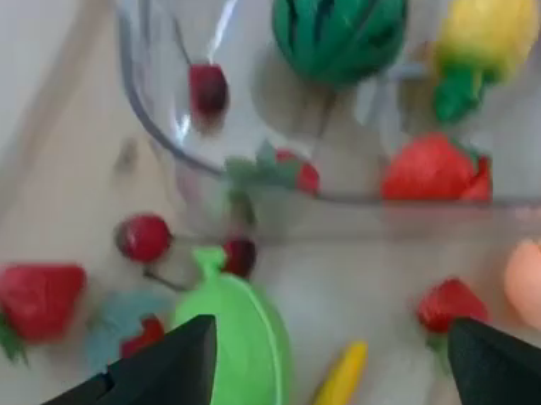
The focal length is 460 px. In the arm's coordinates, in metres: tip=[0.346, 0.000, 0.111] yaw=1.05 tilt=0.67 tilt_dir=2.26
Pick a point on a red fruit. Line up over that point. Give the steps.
Red fruit: pixel (36, 288)
Going straight down, the gripper lands at: (274, 352)
Gap right in the picture ≈ -0.087 m
Gap up in the picture ≈ 0.024 m
Picture right, in the arm's axes = (cos(yaw), sin(yaw)) = (cos(1.05), sin(1.05)) = (0.498, 0.867)
Picture up, in the arm's axes = (-sin(yaw), cos(yaw)) = (-0.867, 0.498)
Move = gap right × picture right + gap up × picture up = -0.087 × (0.498, 0.867) + 0.024 × (-0.867, 0.498) = (-0.064, -0.063) m
New position = tip + move = (0.346, 0.000) + (-0.064, -0.063) = (0.282, -0.063) m
Distance to move = √((-0.064)² + (-0.063)²) = 0.090 m
Lined up before the move (within 0.02 m)? 0.090 ≥ 0.02, so no
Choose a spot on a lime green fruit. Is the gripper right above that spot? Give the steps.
Lime green fruit: pixel (252, 375)
Going straight down, the gripper lands at: (274, 352)
Gap right in the picture ≈ -0.008 m
Gap up in the picture ≈ -0.008 m
Picture right, in the arm's axes = (cos(yaw), sin(yaw)) = (cos(1.05), sin(1.05)) = (0.498, 0.867)
Picture up, in the arm's axes = (-sin(yaw), cos(yaw)) = (-0.867, 0.498)
Move = gap right × picture right + gap up × picture up = -0.008 × (0.498, 0.867) + (-0.008) × (-0.867, 0.498) = (0.003, -0.011) m
New position = tip + move = (0.346, 0.000) + (0.003, -0.011) = (0.349, -0.011) m
Distance to move = √(0.003² + (-0.011)²) = 0.011 m
Lined up (within 0.02 m)? 0.011 < 0.02, so yes
